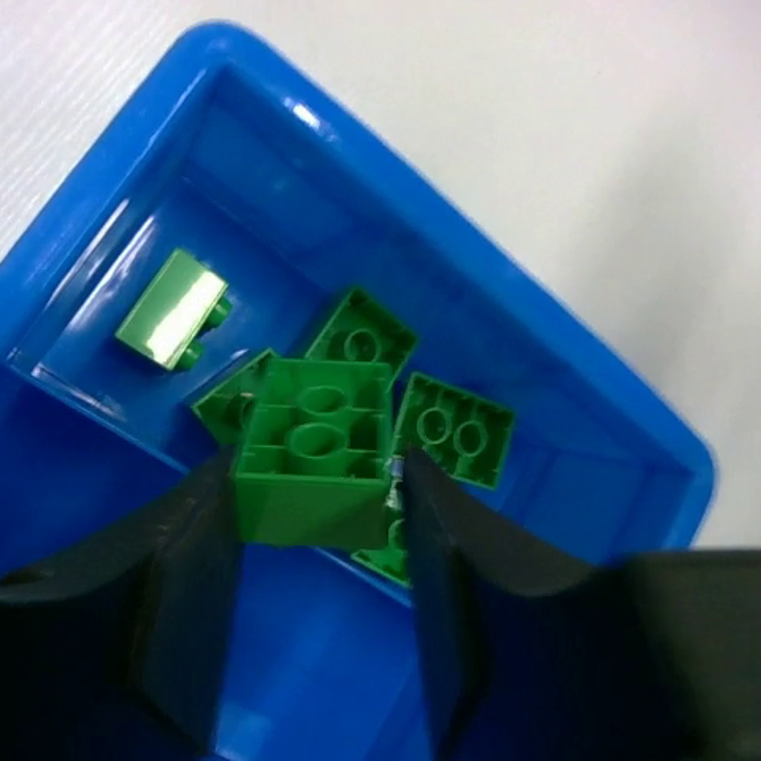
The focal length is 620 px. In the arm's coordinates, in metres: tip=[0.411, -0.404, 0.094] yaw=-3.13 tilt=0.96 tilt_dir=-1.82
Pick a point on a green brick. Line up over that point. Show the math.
Green brick: pixel (309, 471)
Going straight down, the gripper lands at: (322, 458)
Offset right in the picture: about -0.008 m
Offset up in the picture: about -0.001 m
Picture right, in the arm's axes = (cos(yaw), sin(yaw)) = (cos(-3.13), sin(-3.13)) = (-1.000, -0.012)
Picture up, in the arm's axes = (-sin(yaw), cos(yaw)) = (0.012, -1.000)
Move = offset right * picture right + offset up * picture up = -0.008 * (-1.000, -0.012) + (-0.001) * (0.012, -1.000) = (0.008, 0.001) m
New position = tip + move = (0.411, -0.404) + (0.008, 0.001) = (0.419, -0.403) m
Length of the move = sqrt(0.008^2 + 0.001^2) = 0.008 m
Already lined up (within 0.02 m)? 0.008 < 0.02, so yes
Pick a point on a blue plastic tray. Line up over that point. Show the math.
Blue plastic tray: pixel (32, 432)
Going straight down, the gripper lands at: (322, 458)
Offset right in the picture: about -0.071 m
Offset up in the picture: about 0.006 m
Picture right, in the arm's axes = (cos(yaw), sin(yaw)) = (cos(-3.13), sin(-3.13)) = (-1.000, -0.012)
Picture up, in the arm's axes = (-sin(yaw), cos(yaw)) = (0.012, -1.000)
Move = offset right * picture right + offset up * picture up = -0.071 * (-1.000, -0.012) + 0.006 * (0.012, -1.000) = (0.071, -0.005) m
New position = tip + move = (0.411, -0.404) + (0.071, -0.005) = (0.482, -0.409) m
Length of the move = sqrt(0.071^2 + (-0.005)^2) = 0.071 m
Already lined up (within 0.02 m)? 0.071 >= 0.02, so no
